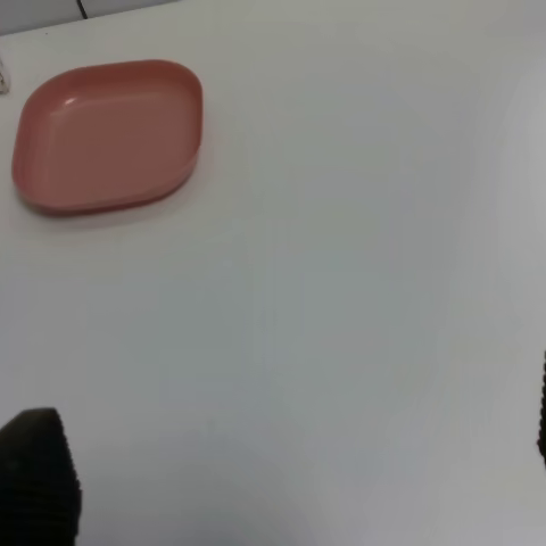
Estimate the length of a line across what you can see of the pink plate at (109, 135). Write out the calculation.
Real size: about 13.5 cm
Edge pixels: (13, 146), (203, 129)
Size in the image = sqrt((203 - 13)^2 + (146 - 129)^2) = 191 px
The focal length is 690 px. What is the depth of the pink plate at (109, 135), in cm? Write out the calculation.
Distance = focal length * real size / size in the image = 690 * 13.5 / 191 = 48.8 cm
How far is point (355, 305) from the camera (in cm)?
42.1
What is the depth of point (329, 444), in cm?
36.5
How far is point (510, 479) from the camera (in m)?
0.352
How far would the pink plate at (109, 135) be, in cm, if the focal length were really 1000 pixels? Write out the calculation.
Distance = focal length * real size / size in the image = 1000 * 13.5 / 191 = 70.7 cm
